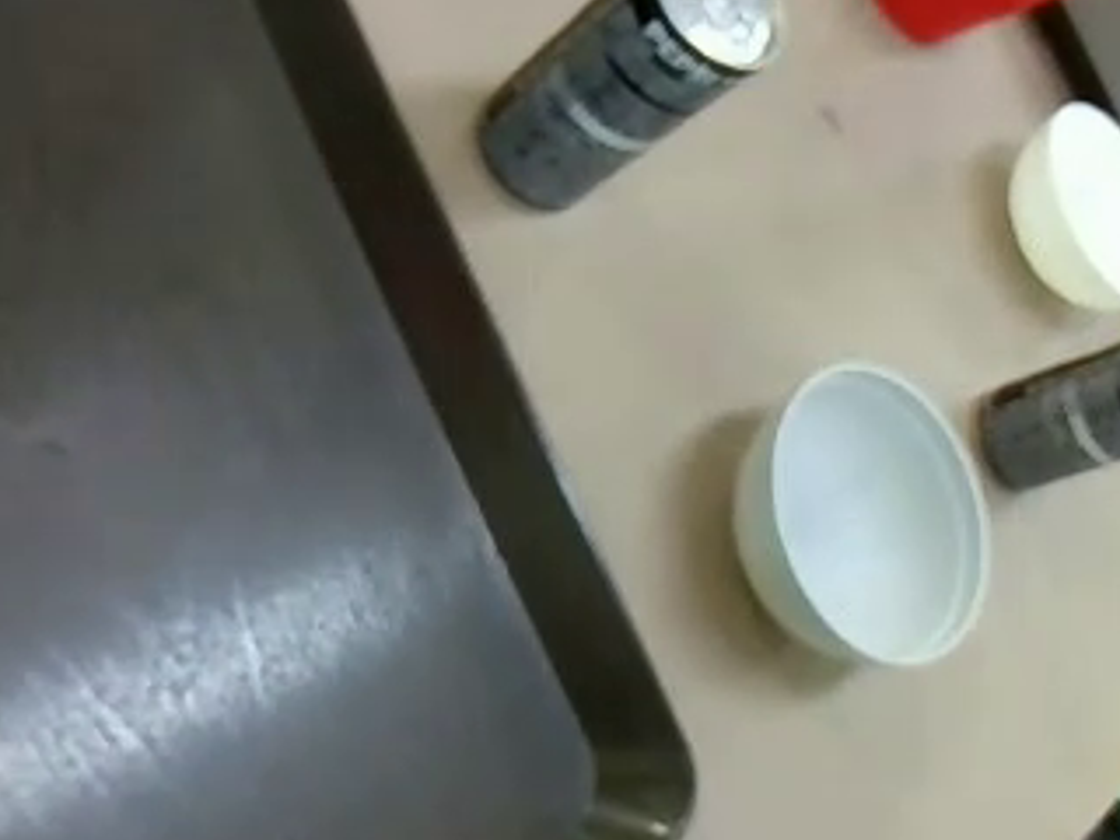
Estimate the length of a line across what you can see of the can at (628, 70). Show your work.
Actual size ≈ 4.7 cm
Edge pixels: (578, 13), (676, 124)
Size in pixels = sqrt((676 - 578)^2 + (124 - 13)^2) = 148 px
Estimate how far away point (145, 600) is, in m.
0.328
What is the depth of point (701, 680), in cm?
44.6
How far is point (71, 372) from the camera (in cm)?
33.0
